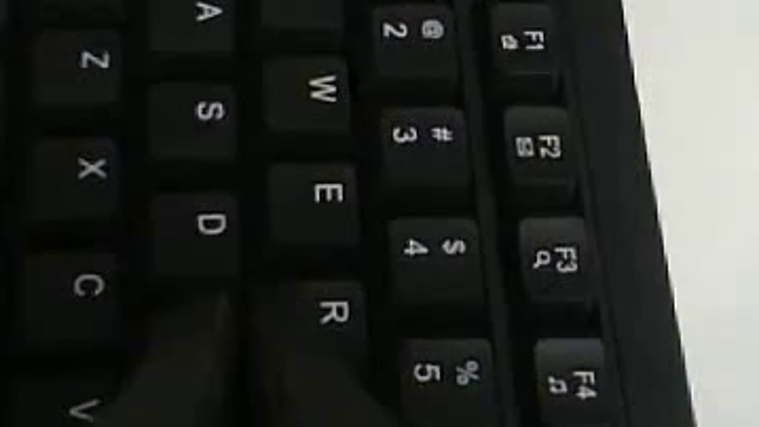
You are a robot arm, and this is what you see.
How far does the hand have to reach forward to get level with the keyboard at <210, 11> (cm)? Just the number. 6.8
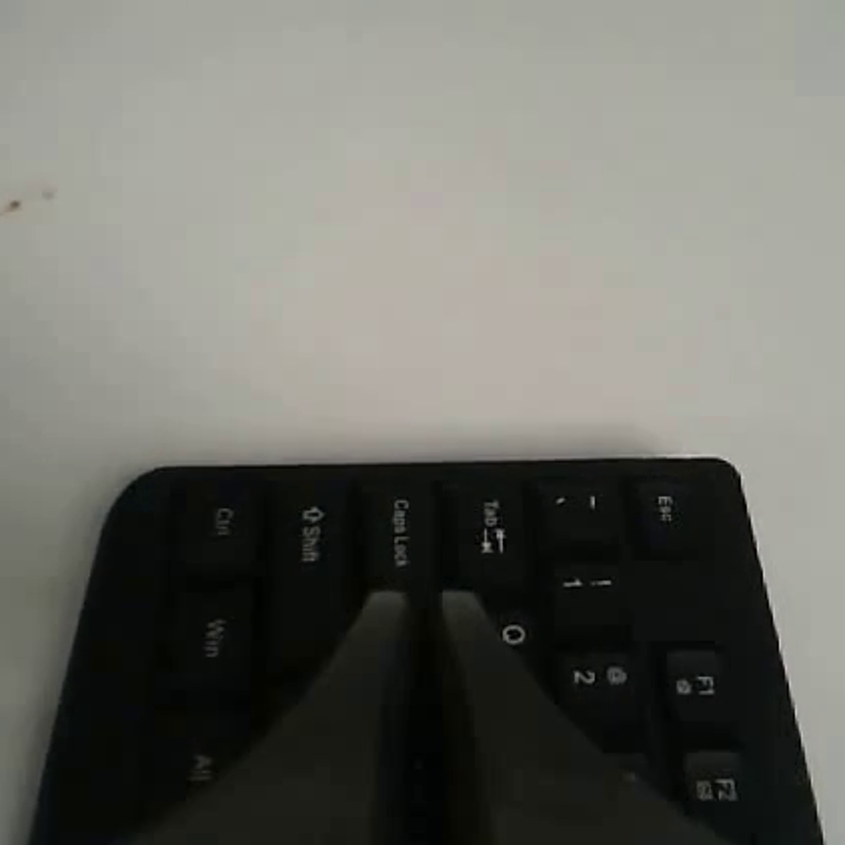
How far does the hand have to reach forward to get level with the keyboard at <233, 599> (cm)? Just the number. 7.0
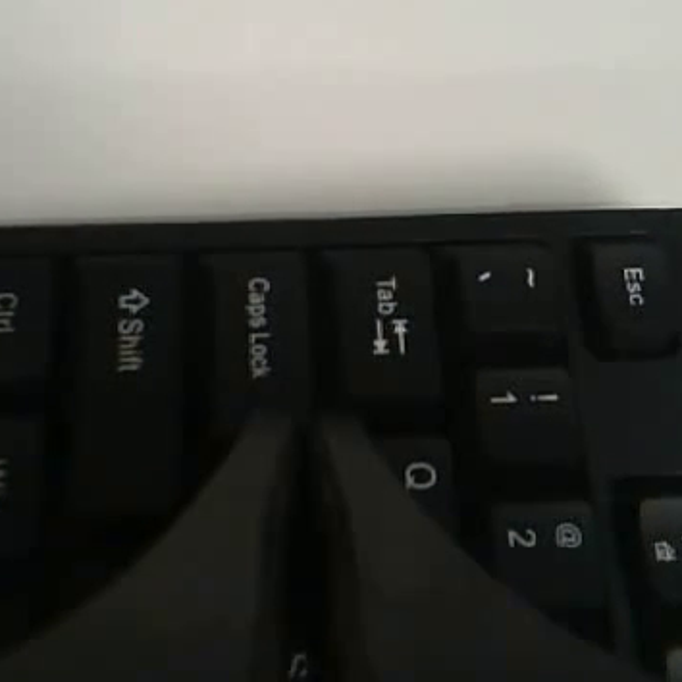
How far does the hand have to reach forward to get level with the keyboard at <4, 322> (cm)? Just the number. 2.4
